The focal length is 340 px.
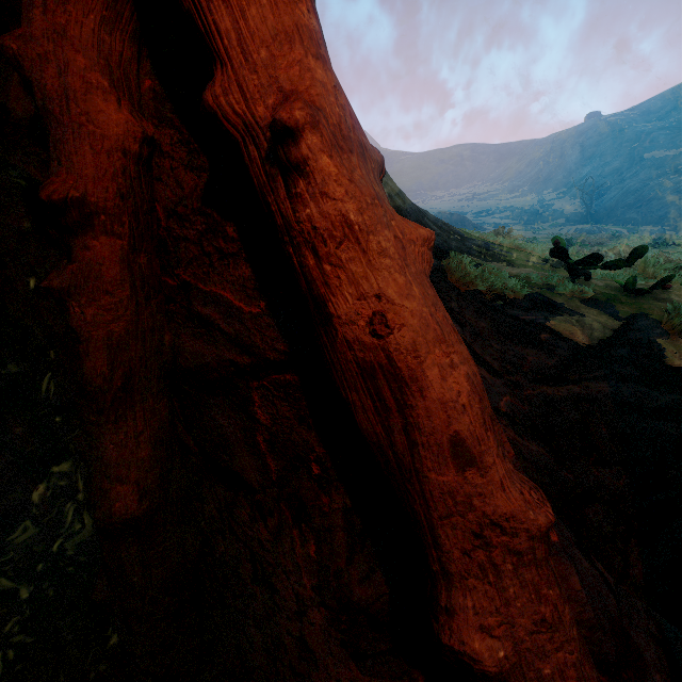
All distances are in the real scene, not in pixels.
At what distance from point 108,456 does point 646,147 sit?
75824 mm

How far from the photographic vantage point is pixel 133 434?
4.96ft

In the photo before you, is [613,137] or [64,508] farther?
[613,137]

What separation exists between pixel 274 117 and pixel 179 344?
3.73 ft

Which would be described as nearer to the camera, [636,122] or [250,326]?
[250,326]

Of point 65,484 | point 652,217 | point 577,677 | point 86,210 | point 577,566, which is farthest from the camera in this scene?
point 652,217

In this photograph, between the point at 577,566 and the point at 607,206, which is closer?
the point at 577,566

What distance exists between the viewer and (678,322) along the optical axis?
9.54ft

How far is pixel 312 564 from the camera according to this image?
151 cm

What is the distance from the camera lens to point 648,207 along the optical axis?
41.0m

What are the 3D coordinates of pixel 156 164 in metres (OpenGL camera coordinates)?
(-0.79, 0.75, -1.46)

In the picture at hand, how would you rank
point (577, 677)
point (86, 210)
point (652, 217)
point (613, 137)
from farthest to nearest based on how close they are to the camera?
point (613, 137), point (652, 217), point (86, 210), point (577, 677)

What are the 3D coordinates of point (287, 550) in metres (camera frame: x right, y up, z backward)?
(-0.24, -0.95, -1.55)

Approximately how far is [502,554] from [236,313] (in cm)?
123

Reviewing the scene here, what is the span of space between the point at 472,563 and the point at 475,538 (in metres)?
0.07

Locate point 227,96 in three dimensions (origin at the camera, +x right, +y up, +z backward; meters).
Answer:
(-0.32, 0.70, -0.97)

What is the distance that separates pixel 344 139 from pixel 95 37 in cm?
114

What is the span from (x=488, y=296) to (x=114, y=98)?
112 inches

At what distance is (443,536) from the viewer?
0.94m

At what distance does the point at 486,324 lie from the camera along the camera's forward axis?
2654 mm

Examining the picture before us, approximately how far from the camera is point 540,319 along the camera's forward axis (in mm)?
2914

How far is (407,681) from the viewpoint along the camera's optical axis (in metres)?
1.38

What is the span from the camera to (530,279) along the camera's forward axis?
12.4 ft
